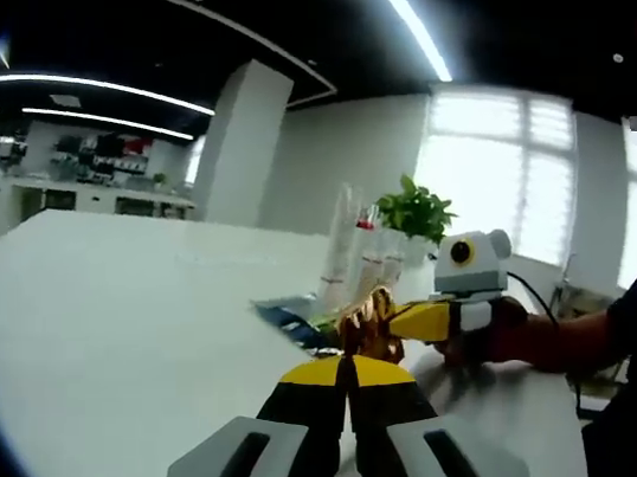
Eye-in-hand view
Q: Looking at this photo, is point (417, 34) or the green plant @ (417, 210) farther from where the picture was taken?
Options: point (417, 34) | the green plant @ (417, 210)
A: point (417, 34)
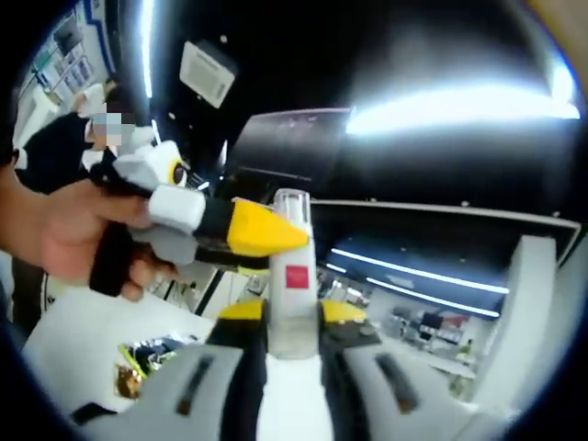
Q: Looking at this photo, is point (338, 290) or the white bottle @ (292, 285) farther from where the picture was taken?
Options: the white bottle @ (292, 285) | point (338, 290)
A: point (338, 290)
